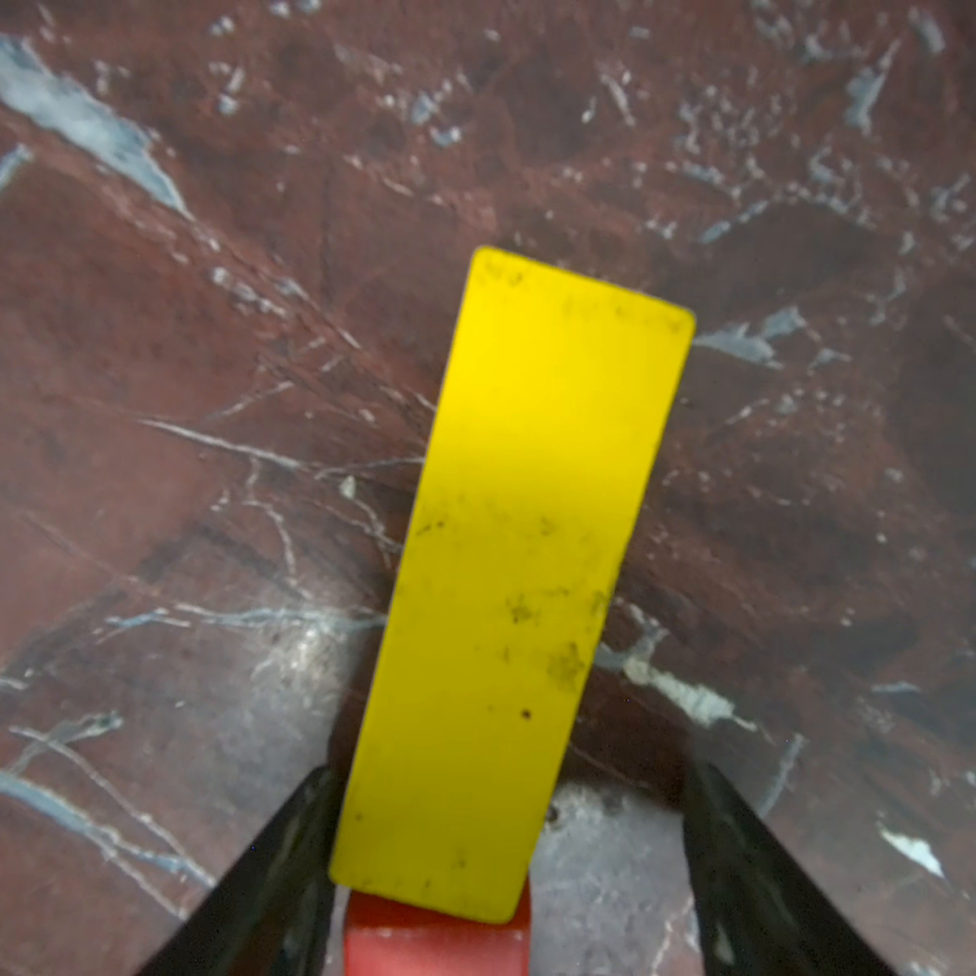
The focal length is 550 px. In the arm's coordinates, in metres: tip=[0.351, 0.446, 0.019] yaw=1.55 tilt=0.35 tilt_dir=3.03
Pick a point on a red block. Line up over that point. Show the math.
Red block: pixel (436, 942)
Going straight down, the gripper lands at: (515, 792)
Offset right in the picture ≈ -0.013 m
Offset up in the picture ≈ -0.016 m
Picture right, in the arm's axes = (cos(yaw), sin(yaw)) = (cos(1.55), sin(1.55)) = (0.021, 1.000)
Picture up, in the arm's axes = (-sin(yaw), cos(yaw)) = (-1.000, 0.021)
Move = offset right × picture right + offset up × picture up = -0.013 × (0.021, 1.000) + (-0.016) × (-1.000, 0.021) = (0.016, -0.013) m
New position = tip + move = (0.351, 0.446) + (0.016, -0.013) = (0.367, 0.433) m
Length of the move = √(0.016² + (-0.013)²) = 0.021 m
Lined up to begin with (within 0.02 m)? 0.021 ≥ 0.02, so no
